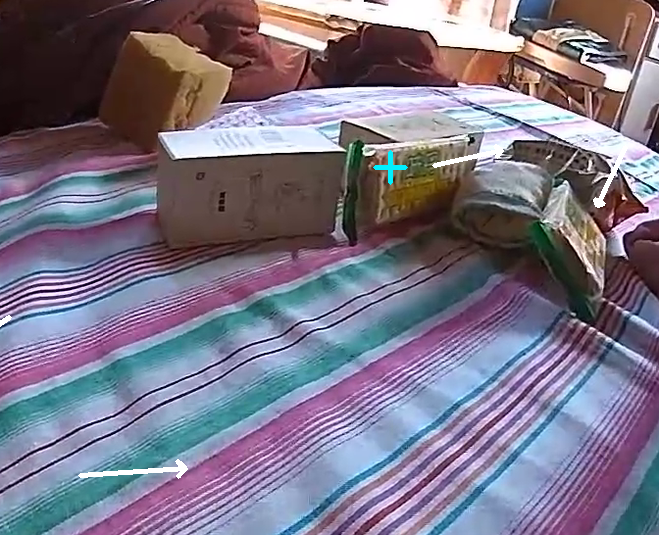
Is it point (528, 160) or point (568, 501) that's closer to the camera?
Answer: point (568, 501)
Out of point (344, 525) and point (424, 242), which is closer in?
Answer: point (344, 525)
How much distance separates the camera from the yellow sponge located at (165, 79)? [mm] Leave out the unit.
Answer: 404
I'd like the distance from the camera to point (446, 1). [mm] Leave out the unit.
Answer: 1706
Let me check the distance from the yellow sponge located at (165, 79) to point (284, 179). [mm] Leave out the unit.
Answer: 152
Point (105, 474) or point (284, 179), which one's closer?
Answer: point (105, 474)
